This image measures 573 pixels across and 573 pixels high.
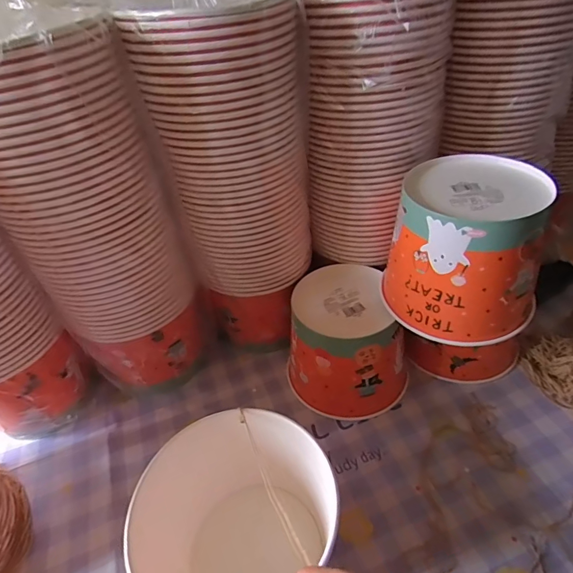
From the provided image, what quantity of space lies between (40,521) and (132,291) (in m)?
0.284

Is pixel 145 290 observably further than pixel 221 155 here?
Yes

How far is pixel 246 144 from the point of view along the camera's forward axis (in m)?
0.374

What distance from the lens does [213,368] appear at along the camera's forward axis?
58.7cm

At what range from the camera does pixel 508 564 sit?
37.8cm

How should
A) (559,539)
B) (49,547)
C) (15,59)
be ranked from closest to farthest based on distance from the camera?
(15,59) < (559,539) < (49,547)

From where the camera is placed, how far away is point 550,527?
1.311 ft

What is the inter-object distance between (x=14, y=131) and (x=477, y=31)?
44.0 cm

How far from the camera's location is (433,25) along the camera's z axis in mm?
352

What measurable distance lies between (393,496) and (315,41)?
0.465 meters

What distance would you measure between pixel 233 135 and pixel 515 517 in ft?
1.550

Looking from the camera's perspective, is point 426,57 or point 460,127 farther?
point 460,127

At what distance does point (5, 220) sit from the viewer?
36.5 centimetres

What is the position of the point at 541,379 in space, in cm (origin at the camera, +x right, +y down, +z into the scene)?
(33.0, 12.0, 51.7)

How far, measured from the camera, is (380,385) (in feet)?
1.581

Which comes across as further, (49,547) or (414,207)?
(49,547)

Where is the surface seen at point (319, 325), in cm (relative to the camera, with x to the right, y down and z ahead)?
(3.8, 4.4, 45.6)

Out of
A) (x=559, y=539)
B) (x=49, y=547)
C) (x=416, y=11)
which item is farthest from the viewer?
(x=49, y=547)

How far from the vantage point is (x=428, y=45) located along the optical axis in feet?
1.182

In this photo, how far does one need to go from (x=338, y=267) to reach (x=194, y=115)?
0.258 m

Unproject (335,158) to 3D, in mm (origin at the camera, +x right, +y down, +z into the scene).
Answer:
(53, -139, 435)

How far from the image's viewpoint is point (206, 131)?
36.5 cm

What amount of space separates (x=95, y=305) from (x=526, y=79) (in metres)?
0.513
